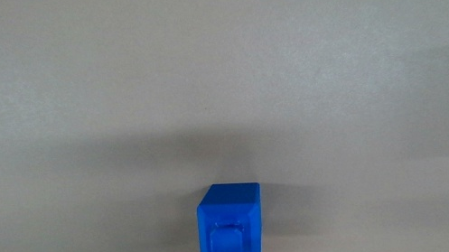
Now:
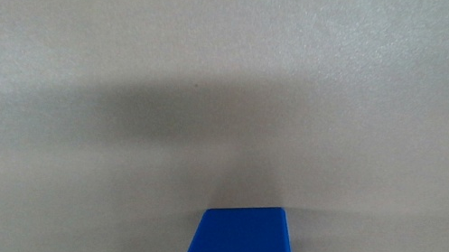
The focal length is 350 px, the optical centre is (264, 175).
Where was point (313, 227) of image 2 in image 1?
[278, 195]
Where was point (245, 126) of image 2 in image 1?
[233, 133]
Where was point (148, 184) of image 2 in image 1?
[175, 170]
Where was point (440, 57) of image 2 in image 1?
[345, 90]
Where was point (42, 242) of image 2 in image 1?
[106, 210]
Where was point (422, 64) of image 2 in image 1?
[335, 95]
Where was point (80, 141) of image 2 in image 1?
[135, 144]
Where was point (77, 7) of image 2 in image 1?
[137, 68]
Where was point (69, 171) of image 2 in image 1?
[126, 163]
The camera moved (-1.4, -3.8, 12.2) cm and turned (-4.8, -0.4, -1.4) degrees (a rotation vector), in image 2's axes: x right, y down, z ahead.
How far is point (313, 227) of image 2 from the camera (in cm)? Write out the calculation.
Match in image 1: (278, 195)
Lens distortion: small
Corrected for the turn = (278, 195) rotated by (4.8, 0.4, 1.4) degrees = (280, 166)
Shift in y = 166 - 227 = -61 px
Pixels from centre = 166 - 175 = -9 px
Depth = (focal length * move down - pixels from centre * move ahead) / shift = (350 * (-3.8) - (-9) * 12.2) / (-61) = (-1330 - (-109.8)) / (-61) = -1220.2 / (-61) = 20.0 cm
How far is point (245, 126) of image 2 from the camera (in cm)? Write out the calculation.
Match in image 1: (233, 133)
Lens distortion: small
Corrected for the turn = (233, 133) rotated by (4.8, 0.4, 1.4) degrees = (236, 102)
Shift in y = 102 - 126 = -24 px
Pixels from centre = 102 - 175 = -73 px
Depth = (focal length * move down - pixels from centre * move ahead) / shift = (350 * (-3.8) - (-73) * 12.2) / (-24) = (-1330 - (-890.6)) / (-24) = -439.4 / (-24) = 18.3 cm
